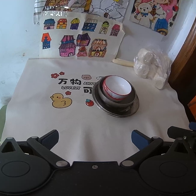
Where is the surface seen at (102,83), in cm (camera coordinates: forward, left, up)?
(35.0, -1.6, 4.4)

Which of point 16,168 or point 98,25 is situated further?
point 98,25

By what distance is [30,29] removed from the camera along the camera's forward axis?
1.156ft

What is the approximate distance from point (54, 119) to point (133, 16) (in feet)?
1.75

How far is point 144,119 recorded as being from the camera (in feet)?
1.23

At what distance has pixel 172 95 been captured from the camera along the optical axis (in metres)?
0.52

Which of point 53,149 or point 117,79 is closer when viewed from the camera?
point 53,149

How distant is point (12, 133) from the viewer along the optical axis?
23.8cm

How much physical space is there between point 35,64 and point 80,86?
0.25 meters

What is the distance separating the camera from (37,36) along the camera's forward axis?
39.2cm

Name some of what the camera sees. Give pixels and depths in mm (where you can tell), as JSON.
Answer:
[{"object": "wall", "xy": [3, 45]}, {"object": "pale stick", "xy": [122, 62], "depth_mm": 567}, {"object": "dark metal bowl", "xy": [110, 102], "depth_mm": 321}, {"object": "steel plate", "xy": [134, 107], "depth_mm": 362}]

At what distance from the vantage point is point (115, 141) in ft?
1.00

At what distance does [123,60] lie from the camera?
579 mm

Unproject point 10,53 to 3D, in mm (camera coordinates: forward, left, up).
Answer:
(402, 430, 229)

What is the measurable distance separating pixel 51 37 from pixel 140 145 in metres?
0.51

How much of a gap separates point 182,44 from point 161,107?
0.42 metres

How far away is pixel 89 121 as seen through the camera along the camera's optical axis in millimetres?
329

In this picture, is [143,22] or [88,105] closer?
[88,105]
